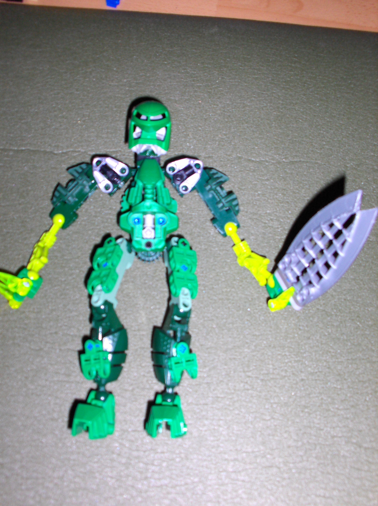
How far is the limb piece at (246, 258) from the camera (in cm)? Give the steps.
Endpoints: (224, 229), (274, 282)
True size: about 5.4 cm
Apparent size = sqrt((274 - 224)^2 + (282 - 229)^2) = 73 px
Focal length: about 410 px
Distance from the camera = focal length * true size / apparent size = 410 * 5.4 / 73 = 30.3 cm
